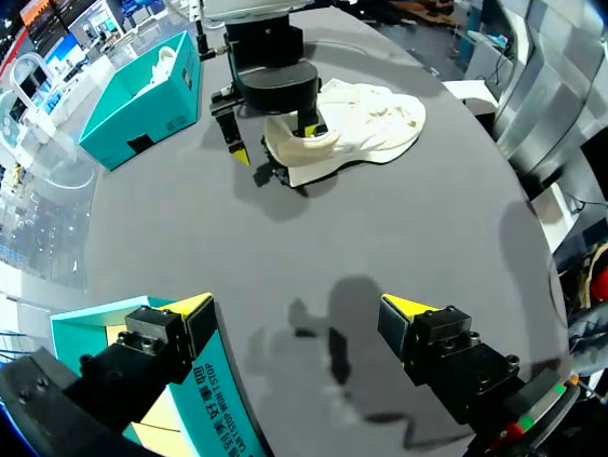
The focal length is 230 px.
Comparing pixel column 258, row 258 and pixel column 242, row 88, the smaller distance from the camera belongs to pixel column 242, row 88.
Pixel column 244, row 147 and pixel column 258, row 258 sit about 156 mm from each other.
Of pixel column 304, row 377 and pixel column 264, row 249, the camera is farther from pixel column 264, row 249.
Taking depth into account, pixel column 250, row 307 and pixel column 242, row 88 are 270 mm apart.
